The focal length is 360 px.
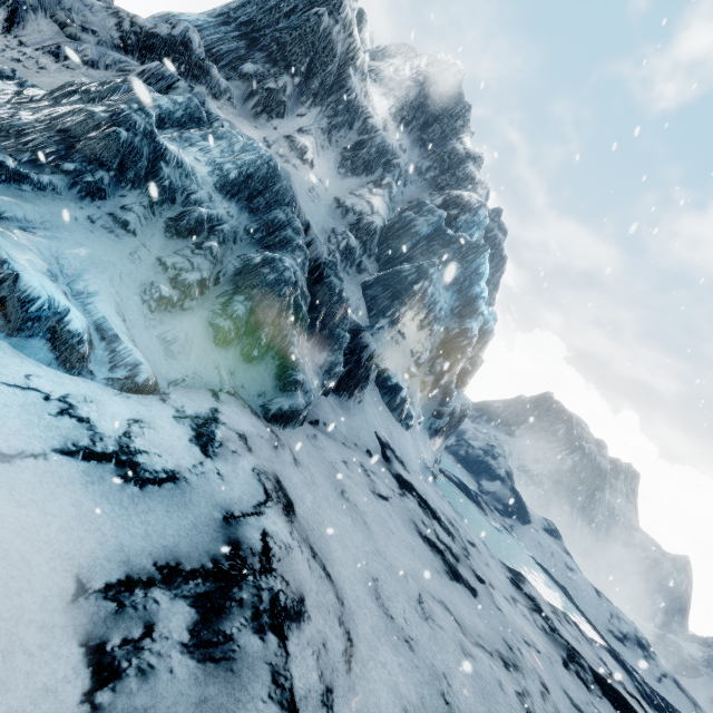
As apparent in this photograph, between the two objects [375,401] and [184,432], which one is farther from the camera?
[375,401]

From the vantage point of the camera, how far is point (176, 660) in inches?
128

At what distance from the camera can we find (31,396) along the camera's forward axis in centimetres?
427

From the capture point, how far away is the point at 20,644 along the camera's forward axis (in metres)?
2.68

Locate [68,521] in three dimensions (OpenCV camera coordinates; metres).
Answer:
(-2.91, 1.67, 3.60)

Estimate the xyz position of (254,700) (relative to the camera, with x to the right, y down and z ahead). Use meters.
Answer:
(-0.98, 3.30, 3.42)

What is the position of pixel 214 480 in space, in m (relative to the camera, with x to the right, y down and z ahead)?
(-2.15, 1.88, 5.39)

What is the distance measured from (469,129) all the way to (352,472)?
39.2m

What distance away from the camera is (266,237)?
1045cm

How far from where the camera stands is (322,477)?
9.14 metres

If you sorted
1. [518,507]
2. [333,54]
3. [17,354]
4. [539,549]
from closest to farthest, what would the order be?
1. [17,354]
2. [333,54]
3. [539,549]
4. [518,507]

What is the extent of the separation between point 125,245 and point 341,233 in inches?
593

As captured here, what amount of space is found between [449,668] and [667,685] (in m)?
45.1

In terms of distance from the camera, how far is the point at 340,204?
23.2m

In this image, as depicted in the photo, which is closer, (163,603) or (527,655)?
(163,603)

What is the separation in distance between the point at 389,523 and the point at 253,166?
10997 millimetres

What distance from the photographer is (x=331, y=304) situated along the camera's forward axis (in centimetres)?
1255

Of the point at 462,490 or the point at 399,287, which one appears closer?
the point at 399,287

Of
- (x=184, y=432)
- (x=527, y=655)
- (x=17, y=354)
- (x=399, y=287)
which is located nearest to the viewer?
(x=17, y=354)

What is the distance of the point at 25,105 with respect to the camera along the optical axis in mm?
9117

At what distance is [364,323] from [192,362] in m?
14.5

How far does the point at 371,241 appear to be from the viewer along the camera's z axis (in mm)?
23484

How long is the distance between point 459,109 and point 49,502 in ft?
143
